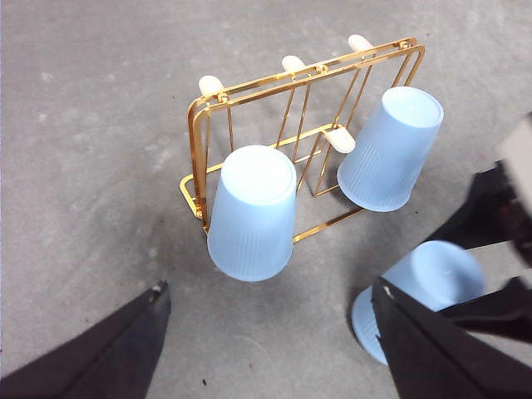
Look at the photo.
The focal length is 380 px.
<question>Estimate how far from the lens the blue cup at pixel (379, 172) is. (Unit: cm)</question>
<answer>37.2 cm</answer>
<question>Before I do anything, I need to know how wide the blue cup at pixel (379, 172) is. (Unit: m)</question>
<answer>0.068 m</answer>
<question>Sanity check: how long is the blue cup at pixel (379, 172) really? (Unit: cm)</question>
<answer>12.8 cm</answer>
